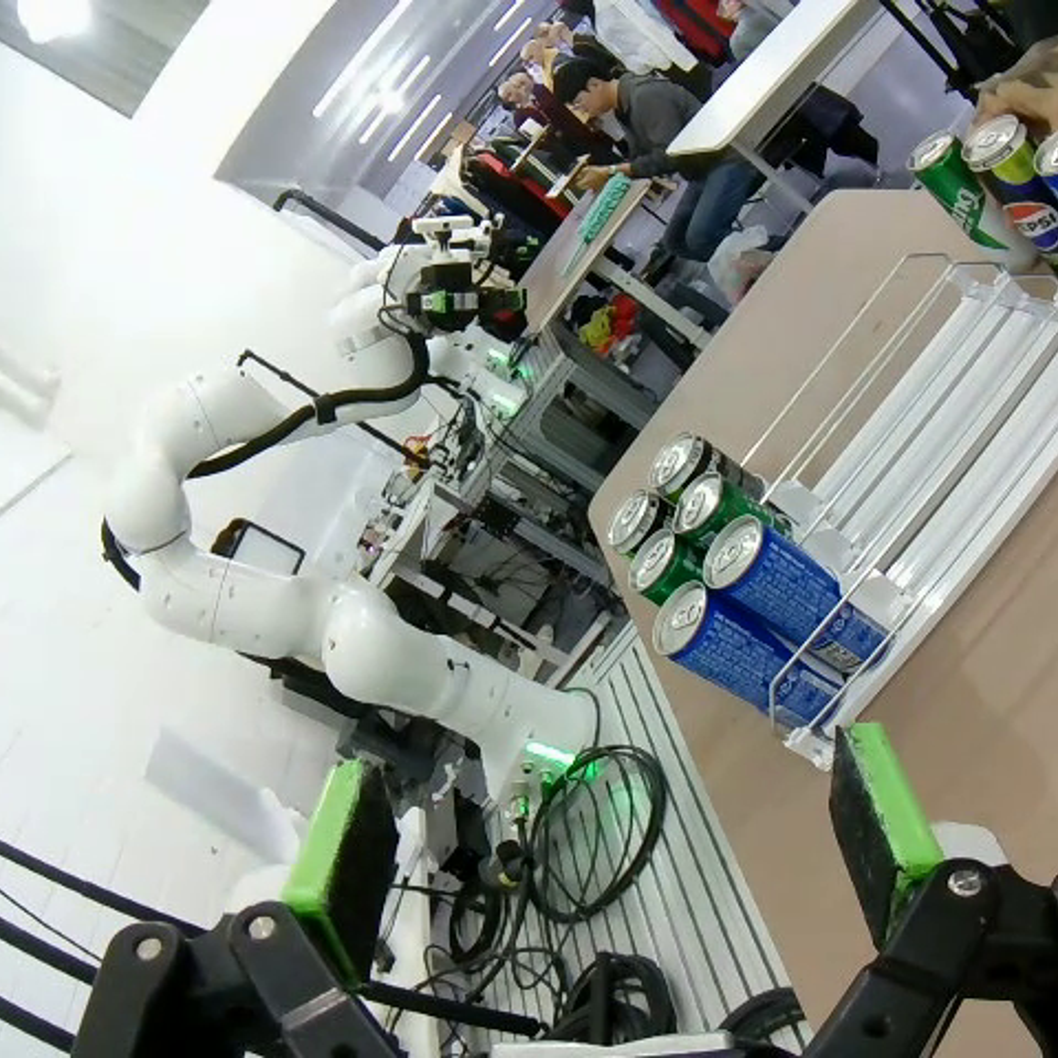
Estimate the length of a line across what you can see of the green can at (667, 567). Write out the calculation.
True size ≈ 4.6 cm
Edges: (651, 598), (683, 540)
Apparent size = √((683 − 651)² + (598 − 540)²) = 66 px
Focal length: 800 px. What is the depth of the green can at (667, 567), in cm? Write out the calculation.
Distance from the camera = focal length × true size ÷ apparent size = 800 × 4.6 ÷ 66 = 55.8 cm
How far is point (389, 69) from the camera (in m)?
4.18
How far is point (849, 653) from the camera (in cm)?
51.0
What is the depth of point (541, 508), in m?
3.02
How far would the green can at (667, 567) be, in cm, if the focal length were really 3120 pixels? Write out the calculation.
Distance from the camera = focal length × true size ÷ apparent size = 3120 × 4.6 ÷ 66 = 217.5 cm
